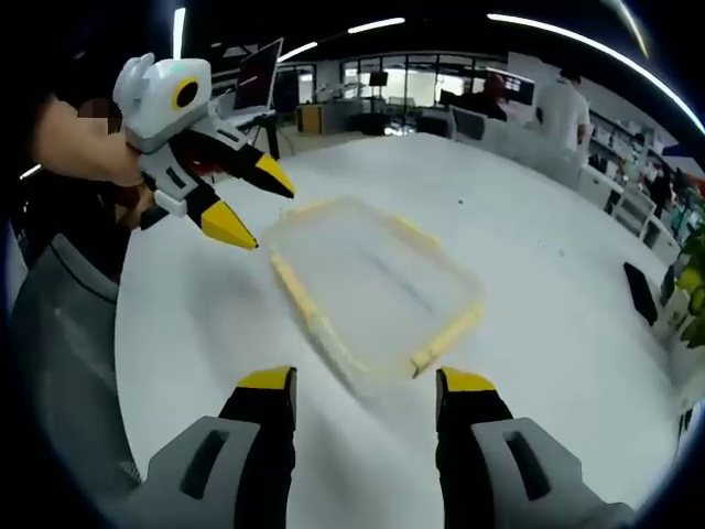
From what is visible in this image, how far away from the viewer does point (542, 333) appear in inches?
7.29

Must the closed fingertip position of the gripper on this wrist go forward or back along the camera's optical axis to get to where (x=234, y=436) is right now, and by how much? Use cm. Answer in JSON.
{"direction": "back", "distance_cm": 8.1}

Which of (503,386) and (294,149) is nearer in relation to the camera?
(503,386)

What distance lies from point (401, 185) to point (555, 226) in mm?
336

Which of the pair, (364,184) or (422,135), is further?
(422,135)

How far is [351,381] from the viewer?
0.543 feet

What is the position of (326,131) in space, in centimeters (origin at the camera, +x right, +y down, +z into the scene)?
(-77.3, -295.0, 437.7)

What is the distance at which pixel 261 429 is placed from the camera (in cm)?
5.4

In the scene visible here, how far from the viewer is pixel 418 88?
13.527 feet

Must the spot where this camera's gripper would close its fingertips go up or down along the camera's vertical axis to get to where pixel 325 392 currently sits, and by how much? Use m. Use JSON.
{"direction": "down", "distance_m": 0.039}

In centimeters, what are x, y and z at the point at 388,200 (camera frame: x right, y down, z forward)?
(4.4, -11.7, 38.4)

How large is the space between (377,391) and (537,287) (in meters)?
0.231

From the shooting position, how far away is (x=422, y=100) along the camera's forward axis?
4285 millimetres

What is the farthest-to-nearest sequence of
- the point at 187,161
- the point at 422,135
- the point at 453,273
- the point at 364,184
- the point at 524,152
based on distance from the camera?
the point at 422,135, the point at 524,152, the point at 364,184, the point at 453,273, the point at 187,161

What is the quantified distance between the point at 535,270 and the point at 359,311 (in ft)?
0.803

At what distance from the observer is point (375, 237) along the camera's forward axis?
0.302 metres

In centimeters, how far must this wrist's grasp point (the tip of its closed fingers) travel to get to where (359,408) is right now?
5.4

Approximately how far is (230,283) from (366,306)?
0.159 metres

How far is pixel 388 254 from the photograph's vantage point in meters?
0.277

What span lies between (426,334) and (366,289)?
77 millimetres

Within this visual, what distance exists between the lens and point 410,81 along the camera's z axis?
13.186 feet

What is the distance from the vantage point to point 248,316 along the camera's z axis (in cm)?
20.9

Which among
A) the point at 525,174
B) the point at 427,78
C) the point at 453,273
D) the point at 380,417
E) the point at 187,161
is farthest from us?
the point at 427,78

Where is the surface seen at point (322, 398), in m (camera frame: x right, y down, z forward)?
(-0.030, 0.098, 0.155)

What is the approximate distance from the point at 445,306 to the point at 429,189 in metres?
0.286

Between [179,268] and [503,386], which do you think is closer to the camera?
[503,386]

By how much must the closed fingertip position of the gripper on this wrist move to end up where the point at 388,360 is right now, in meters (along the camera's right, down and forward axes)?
(0.010, 0.020, 0.051)
